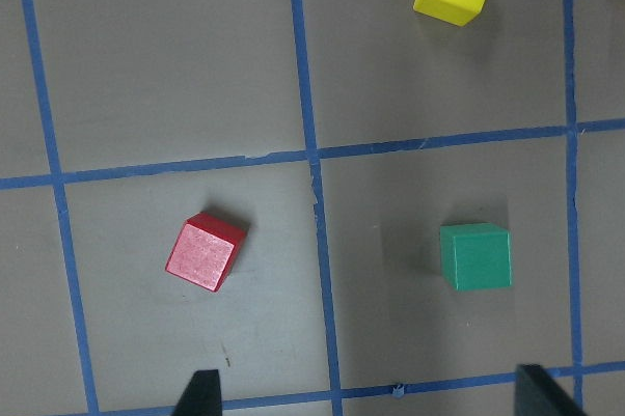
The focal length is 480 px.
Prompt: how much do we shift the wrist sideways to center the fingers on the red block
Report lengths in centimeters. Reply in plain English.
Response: 11.6 cm to the left to line up with the red block.

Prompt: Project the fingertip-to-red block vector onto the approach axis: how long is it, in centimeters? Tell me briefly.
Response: 24.7 cm.

